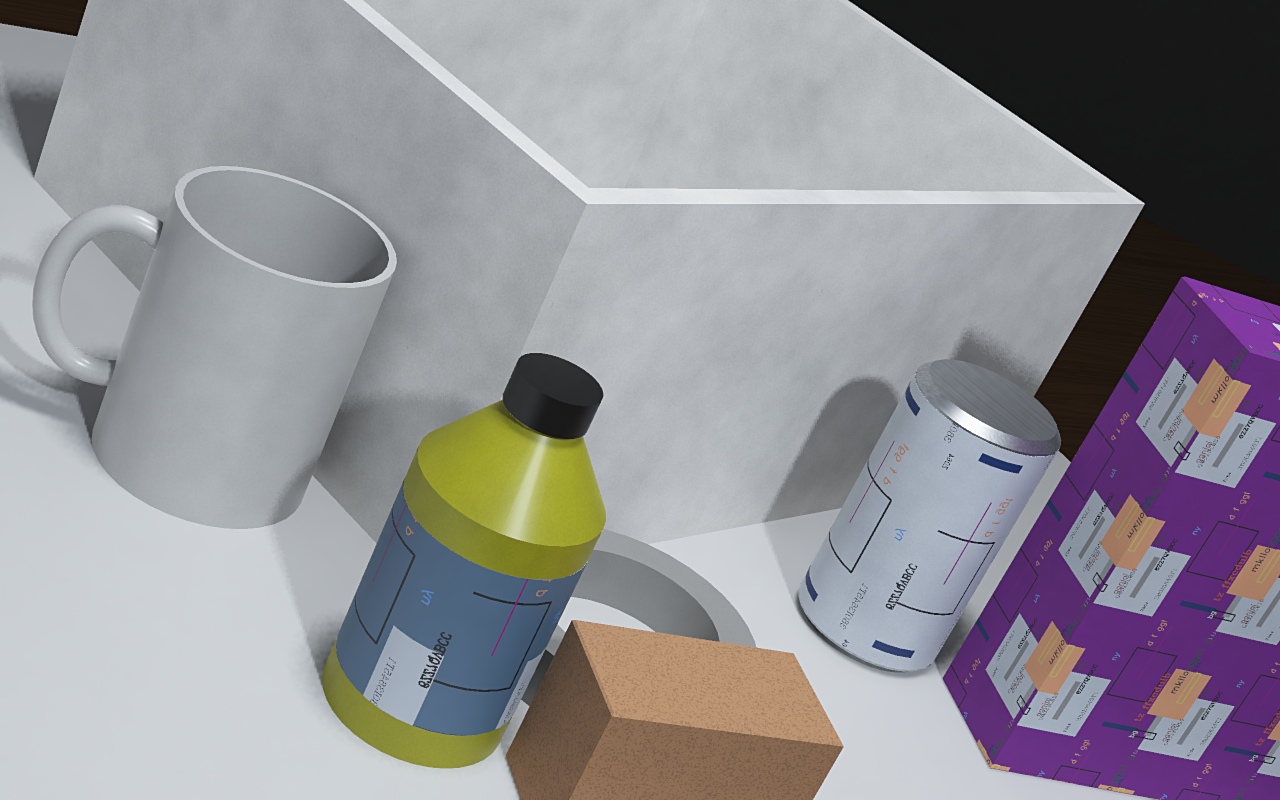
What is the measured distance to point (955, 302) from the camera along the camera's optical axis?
93.6 cm

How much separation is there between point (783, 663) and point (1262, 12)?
361.2 centimetres

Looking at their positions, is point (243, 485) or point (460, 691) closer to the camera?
point (460, 691)

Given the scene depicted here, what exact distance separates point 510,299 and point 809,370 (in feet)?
0.62

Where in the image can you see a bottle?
[472,572]

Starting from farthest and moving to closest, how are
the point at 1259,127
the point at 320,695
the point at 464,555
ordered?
the point at 1259,127 > the point at 320,695 > the point at 464,555

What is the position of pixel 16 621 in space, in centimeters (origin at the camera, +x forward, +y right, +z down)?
(67.1, -20.3, 7.2)

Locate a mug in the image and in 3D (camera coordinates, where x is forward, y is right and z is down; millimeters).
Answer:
(226, 341), at (724, -146, -21)

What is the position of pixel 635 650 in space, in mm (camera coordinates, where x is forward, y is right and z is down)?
(687, -2, 84)

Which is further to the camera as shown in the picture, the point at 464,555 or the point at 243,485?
the point at 243,485

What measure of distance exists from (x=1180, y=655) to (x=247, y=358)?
1.273 feet

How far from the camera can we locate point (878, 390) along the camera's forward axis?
0.94m

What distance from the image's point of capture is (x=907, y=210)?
0.86m

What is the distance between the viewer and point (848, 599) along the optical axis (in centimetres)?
85.7

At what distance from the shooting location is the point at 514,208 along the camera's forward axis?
28.85 inches

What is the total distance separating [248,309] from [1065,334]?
1.557ft

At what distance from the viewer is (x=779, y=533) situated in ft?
3.08

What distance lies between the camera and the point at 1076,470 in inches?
32.67

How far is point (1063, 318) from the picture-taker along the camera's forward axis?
102.4cm
